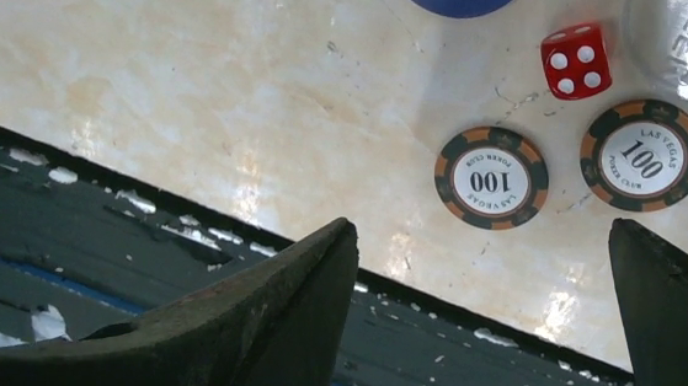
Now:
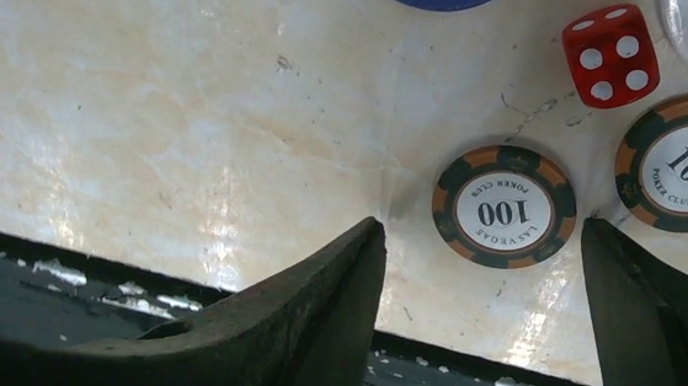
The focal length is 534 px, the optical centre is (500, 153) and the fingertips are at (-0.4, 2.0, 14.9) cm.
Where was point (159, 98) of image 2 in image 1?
[234, 66]
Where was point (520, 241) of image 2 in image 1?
[502, 207]
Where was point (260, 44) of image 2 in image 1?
[316, 31]
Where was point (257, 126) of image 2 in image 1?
[306, 94]
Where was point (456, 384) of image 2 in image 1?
[441, 329]
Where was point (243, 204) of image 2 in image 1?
[286, 157]
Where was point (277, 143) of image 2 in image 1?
[319, 109]
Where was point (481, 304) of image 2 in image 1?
[468, 260]
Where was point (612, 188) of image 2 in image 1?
[577, 169]
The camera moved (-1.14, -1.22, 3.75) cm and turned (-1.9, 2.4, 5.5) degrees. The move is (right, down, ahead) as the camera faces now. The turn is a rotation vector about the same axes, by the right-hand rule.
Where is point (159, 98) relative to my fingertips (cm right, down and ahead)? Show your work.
Match in image 1: (234, 66)
Lens distortion: small
Without the rotation = (234, 66) rotated by (1.9, -2.4, -5.5) degrees = (196, 73)
Shift in x = 196 − 159 = 37 px
Pixels from centre = 196 − 500 = -304 px
Depth = (focal length × move right − pixels from centre × move ahead) ÷ shift = (534 × (-1.14) − (-304) × 3.75) ÷ 37 = (-608.76 − (-1140)) ÷ 37 = 531.24 ÷ 37 = 14.4 cm
Right of the camera = (x − centre x) × depth ÷ focal length = (159 − 500) × 14.4 ÷ 534 = -9.2 cm
Down from the camera = (y − centre y) × depth ÷ focal length = (98 − 153) × 14.4 ÷ 534 = -1.5 cm
From the fingertips = (right, down, depth) − fingertips = (-9.2, -1.5, 14.4) − (-0.4, 2.0, 14.9) = (-8.8, -3.5, -0.5) cm
Between the fingers? no
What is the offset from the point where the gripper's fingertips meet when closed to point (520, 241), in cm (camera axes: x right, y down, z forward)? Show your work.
Match in image 1: (502, 207)
Lens distortion: small
Without the rotation = (502, 207) rotated by (1.9, -2.4, -5.5) degrees = (484, 190)
Shift in y = 190 − 241 = -51 px
Pixels from centre = 190 − 153 = 37 px
Depth = (focal length × move down − pixels from centre × move ahead) ÷ shift = (534 × (-1.22) − 37 × 3.75) ÷ (-51) = (-651.48 − 138.75) ÷ (-51) = -790.23 ÷ (-51) = 15.5 cm
Right of the camera = (x − centre x) × depth ÷ focal length = (520 − 500) × 15.5 ÷ 534 = 0.6 cm
Down from the camera = (y − centre y) × depth ÷ focal length = (241 − 153) × 15.5 ÷ 534 = 2.6 cm
From the fingertips = (right, down, depth) − fingertips = (0.6, 2.6, 15.5) − (-0.4, 2.0, 14.9) = (1.0, 0.6, 0.6) cm
Between the fingers? yes
